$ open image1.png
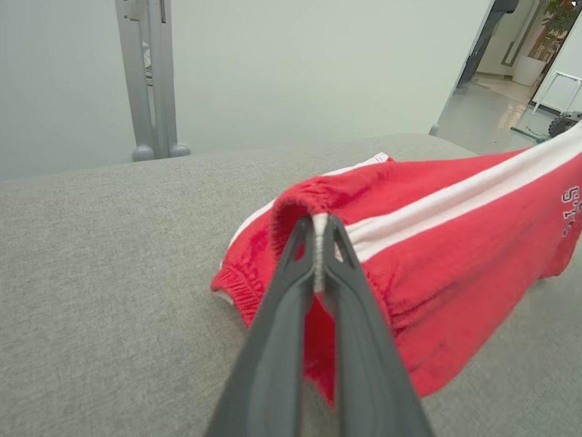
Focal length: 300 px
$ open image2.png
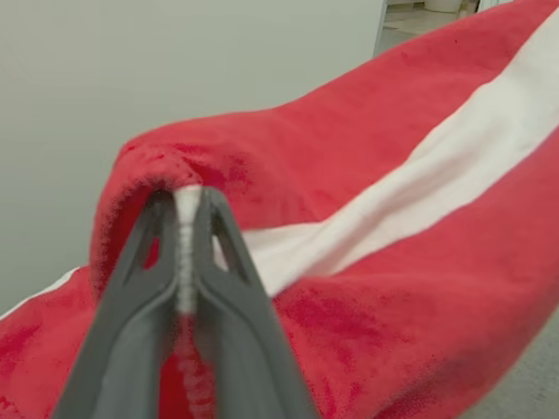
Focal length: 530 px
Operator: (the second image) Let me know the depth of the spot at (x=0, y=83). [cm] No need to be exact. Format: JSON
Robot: {"result_cm": 47}
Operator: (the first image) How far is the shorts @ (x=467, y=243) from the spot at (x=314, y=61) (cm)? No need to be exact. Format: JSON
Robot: {"result_cm": 68}
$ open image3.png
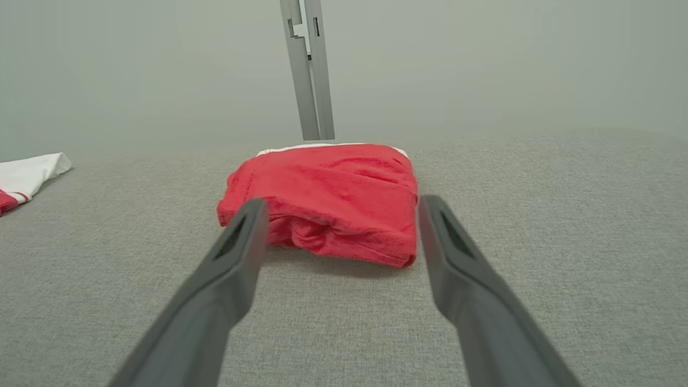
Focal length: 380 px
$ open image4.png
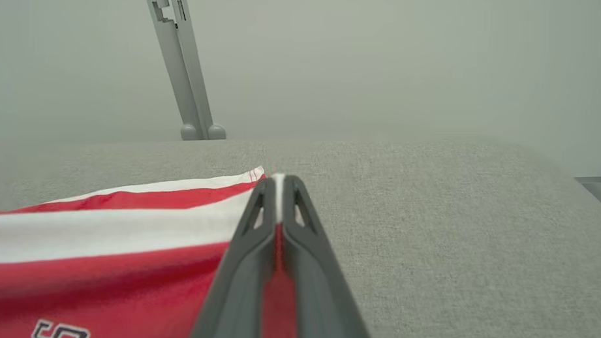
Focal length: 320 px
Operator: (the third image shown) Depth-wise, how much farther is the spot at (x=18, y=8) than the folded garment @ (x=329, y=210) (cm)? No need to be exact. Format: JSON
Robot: {"result_cm": 51}
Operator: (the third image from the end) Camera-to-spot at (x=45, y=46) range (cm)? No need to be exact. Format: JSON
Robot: {"result_cm": 49}
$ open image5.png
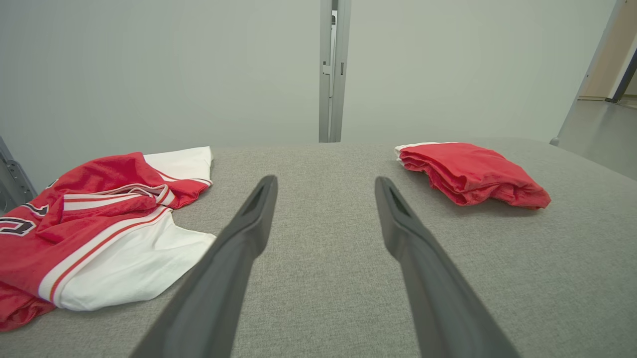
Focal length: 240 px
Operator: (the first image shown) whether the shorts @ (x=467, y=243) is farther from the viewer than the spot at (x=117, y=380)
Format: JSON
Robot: {"result": false}
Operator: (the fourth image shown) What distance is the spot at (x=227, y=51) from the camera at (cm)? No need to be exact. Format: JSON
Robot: {"result_cm": 63}
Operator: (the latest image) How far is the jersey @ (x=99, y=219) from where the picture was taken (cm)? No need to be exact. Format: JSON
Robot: {"result_cm": 24}
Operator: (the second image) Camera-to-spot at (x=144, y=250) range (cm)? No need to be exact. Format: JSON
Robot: {"result_cm": 9}
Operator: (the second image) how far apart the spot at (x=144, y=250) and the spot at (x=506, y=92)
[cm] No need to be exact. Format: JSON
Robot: {"result_cm": 16}
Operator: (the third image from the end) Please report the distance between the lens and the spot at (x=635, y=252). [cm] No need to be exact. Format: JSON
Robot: {"result_cm": 29}
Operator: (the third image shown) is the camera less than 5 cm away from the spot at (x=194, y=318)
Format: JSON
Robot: {"result": false}
